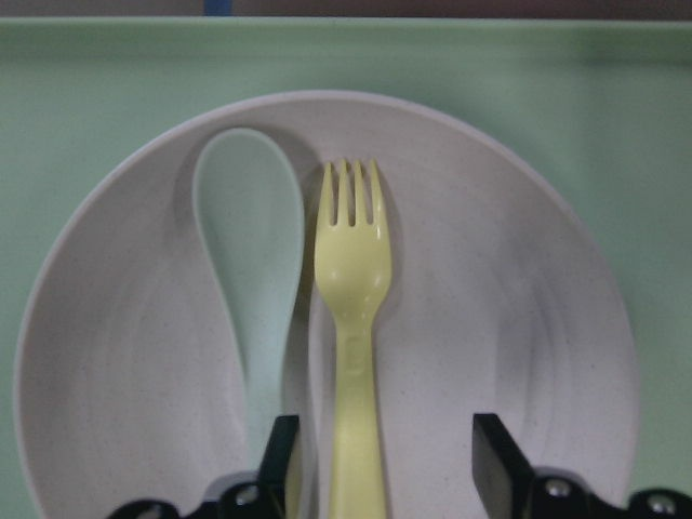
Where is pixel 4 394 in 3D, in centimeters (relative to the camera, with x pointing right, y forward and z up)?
(-12.7, 18.5, -4.9)

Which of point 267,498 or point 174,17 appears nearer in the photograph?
point 267,498

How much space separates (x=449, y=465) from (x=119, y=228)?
0.464 ft

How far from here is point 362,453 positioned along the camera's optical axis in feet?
0.573

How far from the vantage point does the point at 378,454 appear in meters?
0.177

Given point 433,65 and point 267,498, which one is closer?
point 267,498

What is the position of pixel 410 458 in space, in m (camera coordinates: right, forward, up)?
(0.023, 0.182, -0.072)

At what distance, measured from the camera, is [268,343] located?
17.8 cm

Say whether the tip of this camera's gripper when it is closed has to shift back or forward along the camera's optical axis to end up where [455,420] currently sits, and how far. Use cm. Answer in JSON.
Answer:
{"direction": "forward", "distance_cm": 2.1}

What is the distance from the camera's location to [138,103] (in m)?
0.178

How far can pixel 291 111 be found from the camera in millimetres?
155

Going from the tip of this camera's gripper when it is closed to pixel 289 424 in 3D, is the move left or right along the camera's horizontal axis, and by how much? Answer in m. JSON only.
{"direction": "left", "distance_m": 0.029}

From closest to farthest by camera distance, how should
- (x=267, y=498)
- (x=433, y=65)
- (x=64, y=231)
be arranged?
(x=267, y=498)
(x=64, y=231)
(x=433, y=65)

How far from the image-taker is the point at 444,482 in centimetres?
18.3

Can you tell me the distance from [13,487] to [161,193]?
12.6 cm

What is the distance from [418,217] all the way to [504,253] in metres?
0.031

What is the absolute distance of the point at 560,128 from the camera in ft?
0.583

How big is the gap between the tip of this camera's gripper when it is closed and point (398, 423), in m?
0.022

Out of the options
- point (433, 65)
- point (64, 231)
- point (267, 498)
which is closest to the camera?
point (267, 498)

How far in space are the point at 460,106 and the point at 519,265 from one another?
0.195ft

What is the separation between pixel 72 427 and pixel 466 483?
141 mm

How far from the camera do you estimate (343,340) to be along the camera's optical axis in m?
0.173

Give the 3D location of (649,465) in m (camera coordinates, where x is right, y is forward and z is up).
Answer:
(0.110, 0.183, -0.075)

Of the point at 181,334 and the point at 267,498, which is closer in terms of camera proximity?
the point at 267,498

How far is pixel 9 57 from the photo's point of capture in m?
0.178

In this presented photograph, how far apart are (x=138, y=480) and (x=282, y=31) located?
16.8 cm

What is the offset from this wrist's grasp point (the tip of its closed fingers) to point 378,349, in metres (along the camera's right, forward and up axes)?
(-0.001, 0.020, 0.026)
